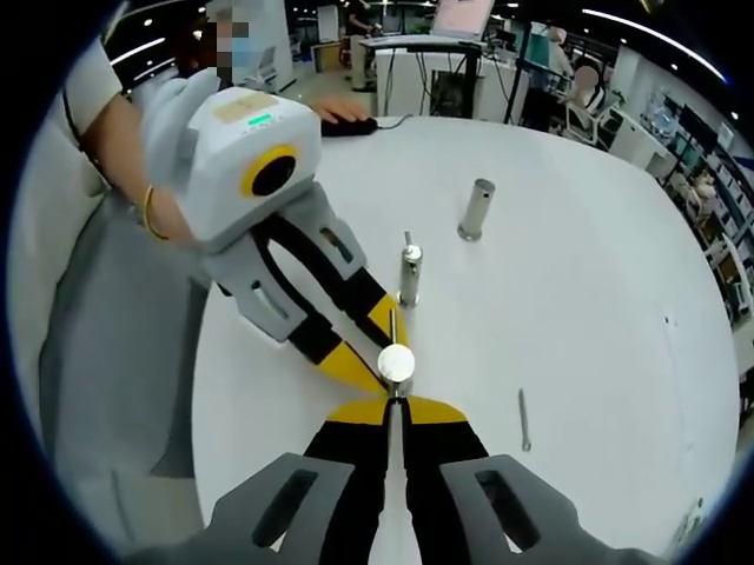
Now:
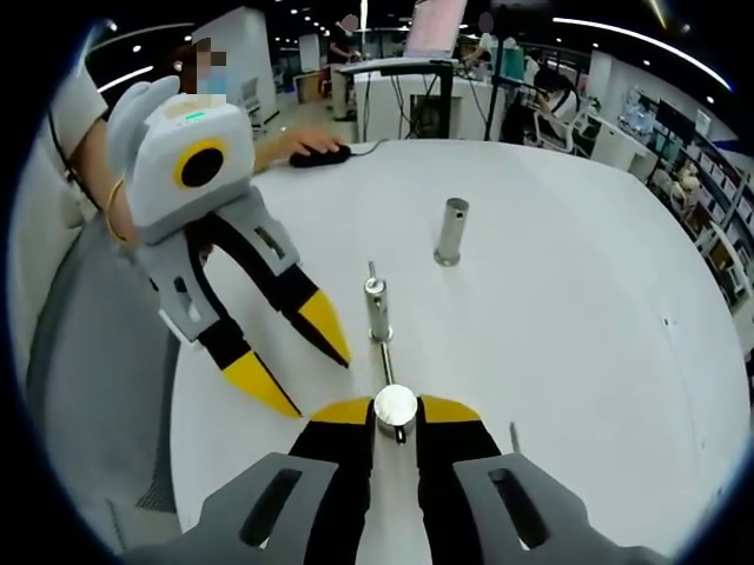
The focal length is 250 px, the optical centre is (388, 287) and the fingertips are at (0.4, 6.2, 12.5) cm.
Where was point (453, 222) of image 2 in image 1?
[479, 201]
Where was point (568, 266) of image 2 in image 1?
[580, 255]
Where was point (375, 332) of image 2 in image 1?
[403, 296]
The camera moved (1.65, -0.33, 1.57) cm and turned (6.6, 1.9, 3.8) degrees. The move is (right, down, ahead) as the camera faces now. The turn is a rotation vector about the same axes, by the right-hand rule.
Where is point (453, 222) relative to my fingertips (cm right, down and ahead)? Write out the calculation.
Same point in image 1: (479, 201)
Lens distortion: too large to triangulate
Depth: about 19.5 cm
Right of the camera: about 5.3 cm
Down from the camera: about -5.3 cm
Offset = (right, down, depth) - fingertips = (5.3, -5.3, 19.5) - (0.4, 6.2, 12.5) = (4.9, -11.5, 7.0) cm
Is that point where the fingertips would close? no
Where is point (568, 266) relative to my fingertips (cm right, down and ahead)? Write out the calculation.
Same point in image 1: (580, 255)
Lens distortion: too large to triangulate
Depth: about 23.2 cm
Right of the camera: about 20.6 cm
Down from the camera: about -2.4 cm
Offset = (right, down, depth) - fingertips = (20.6, -2.4, 23.2) - (0.4, 6.2, 12.5) = (20.2, -8.6, 10.7) cm
Is that point where the fingertips would close? no
